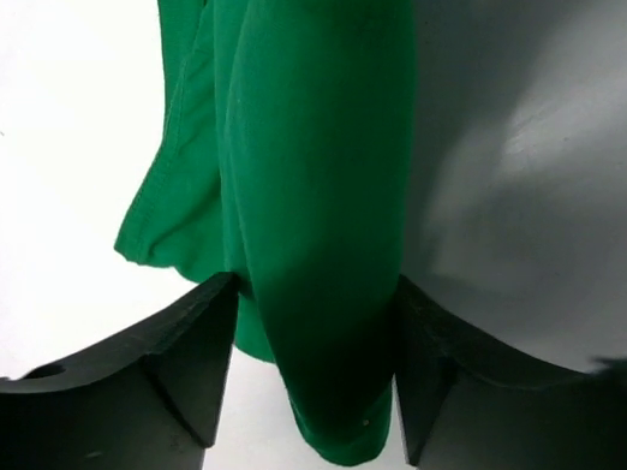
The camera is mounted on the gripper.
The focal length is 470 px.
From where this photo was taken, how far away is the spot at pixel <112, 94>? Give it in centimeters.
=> 23.9 cm.
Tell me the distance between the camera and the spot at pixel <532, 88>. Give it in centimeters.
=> 13.9 cm.
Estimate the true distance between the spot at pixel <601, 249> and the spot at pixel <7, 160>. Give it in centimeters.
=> 33.2 cm.
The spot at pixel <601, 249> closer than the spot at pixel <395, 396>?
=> Yes.
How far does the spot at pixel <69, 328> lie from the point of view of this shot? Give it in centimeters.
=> 30.7 cm.
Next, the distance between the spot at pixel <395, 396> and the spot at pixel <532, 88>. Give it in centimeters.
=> 12.1 cm.
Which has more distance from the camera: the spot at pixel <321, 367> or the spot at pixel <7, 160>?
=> The spot at pixel <7, 160>.
